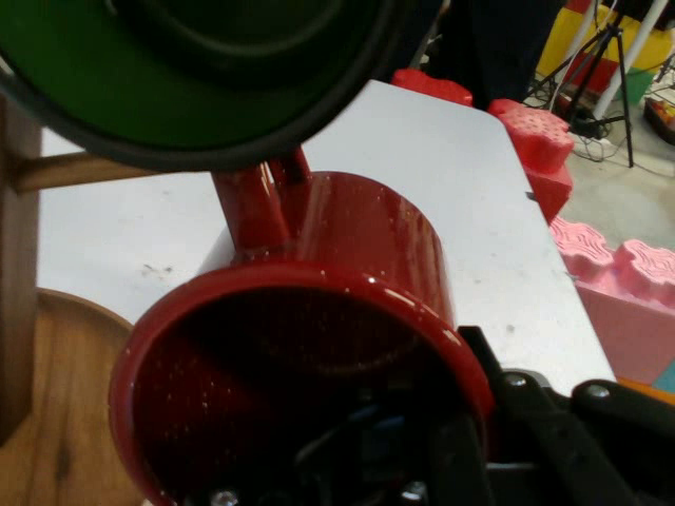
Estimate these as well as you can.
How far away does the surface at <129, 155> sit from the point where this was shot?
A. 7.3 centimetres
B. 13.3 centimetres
B

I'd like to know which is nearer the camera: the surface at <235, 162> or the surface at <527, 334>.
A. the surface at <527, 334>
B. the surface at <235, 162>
B

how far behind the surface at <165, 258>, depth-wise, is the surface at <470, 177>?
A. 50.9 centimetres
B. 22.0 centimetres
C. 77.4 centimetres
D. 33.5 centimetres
B

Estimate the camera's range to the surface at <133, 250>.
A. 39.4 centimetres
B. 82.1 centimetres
A

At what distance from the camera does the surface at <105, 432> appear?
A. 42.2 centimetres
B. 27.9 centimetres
B

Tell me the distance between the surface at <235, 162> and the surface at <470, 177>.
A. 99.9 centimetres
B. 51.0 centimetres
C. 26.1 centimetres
B

